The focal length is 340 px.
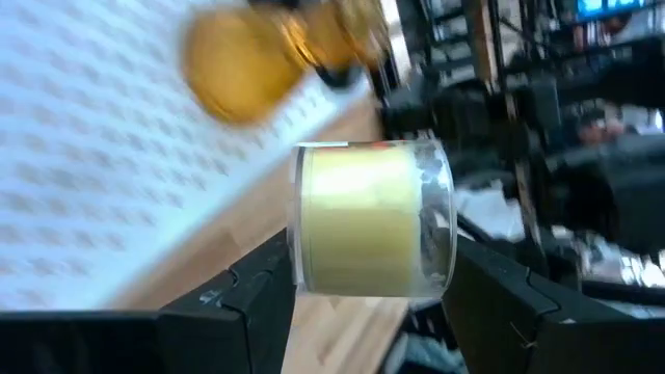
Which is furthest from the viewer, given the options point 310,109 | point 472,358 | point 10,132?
point 310,109

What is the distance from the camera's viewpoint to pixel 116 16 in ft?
0.478

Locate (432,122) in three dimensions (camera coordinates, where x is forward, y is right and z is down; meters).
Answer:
(0.626, 0.182, -0.126)

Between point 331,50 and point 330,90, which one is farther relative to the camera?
point 330,90

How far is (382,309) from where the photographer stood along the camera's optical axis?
64.4 cm

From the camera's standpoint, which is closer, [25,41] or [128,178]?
[25,41]

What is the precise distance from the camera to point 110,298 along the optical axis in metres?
0.143

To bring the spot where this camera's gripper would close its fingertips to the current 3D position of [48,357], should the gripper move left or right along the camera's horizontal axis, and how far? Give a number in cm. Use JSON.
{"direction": "left", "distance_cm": 4.1}

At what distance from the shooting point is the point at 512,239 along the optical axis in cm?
28.6

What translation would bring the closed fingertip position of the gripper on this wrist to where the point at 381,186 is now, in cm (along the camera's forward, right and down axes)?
(-2.0, 0.2, -2.0)

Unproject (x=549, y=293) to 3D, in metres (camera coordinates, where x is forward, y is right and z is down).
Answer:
(0.064, 0.041, 0.020)

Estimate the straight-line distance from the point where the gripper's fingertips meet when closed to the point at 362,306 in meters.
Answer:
0.513

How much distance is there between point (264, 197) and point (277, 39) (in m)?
0.273

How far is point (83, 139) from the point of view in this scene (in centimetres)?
13.6

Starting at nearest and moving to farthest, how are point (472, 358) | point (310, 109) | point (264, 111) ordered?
point (472, 358), point (264, 111), point (310, 109)

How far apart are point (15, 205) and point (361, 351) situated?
561mm

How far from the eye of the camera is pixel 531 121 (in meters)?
0.247

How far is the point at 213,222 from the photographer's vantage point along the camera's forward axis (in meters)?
0.357

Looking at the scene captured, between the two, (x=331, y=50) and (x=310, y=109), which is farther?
(x=310, y=109)

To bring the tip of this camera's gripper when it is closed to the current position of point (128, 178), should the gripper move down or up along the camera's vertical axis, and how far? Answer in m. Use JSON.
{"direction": "up", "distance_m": 0.024}

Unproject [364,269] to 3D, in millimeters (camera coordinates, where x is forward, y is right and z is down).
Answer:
(90, 8, 21)

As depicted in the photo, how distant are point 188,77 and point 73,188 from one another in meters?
0.076

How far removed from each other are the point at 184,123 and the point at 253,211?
0.781ft

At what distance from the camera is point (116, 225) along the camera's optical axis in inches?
5.71

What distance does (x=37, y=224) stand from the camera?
0.124 metres

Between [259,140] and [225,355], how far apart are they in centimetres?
17.0

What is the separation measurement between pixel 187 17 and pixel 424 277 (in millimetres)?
171
